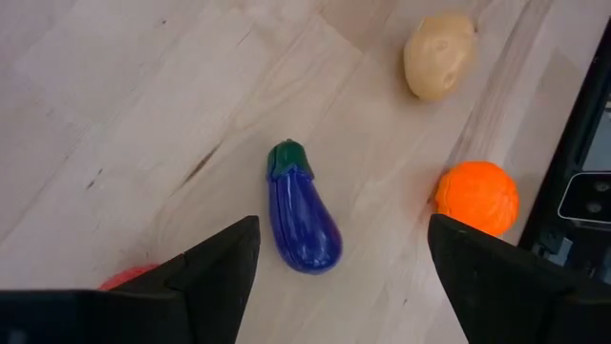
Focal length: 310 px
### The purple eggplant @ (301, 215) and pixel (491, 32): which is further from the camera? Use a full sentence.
Out of the purple eggplant @ (301, 215) and pixel (491, 32), the one further from the camera is pixel (491, 32).

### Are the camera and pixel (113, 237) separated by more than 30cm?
Nope

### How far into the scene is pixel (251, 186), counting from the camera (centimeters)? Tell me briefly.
The camera's distance to pixel (251, 186) comes out to 16.9cm.

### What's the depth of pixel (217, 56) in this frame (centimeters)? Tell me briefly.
The depth of pixel (217, 56) is 17.1cm.

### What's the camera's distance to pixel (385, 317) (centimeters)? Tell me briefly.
The camera's distance to pixel (385, 317) comes out to 18.9cm.

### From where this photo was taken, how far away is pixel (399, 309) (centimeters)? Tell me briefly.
The scene depth at pixel (399, 309) is 19.3cm.

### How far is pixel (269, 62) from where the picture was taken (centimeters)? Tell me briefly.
The z-distance from the camera to pixel (269, 62) is 18.2cm.

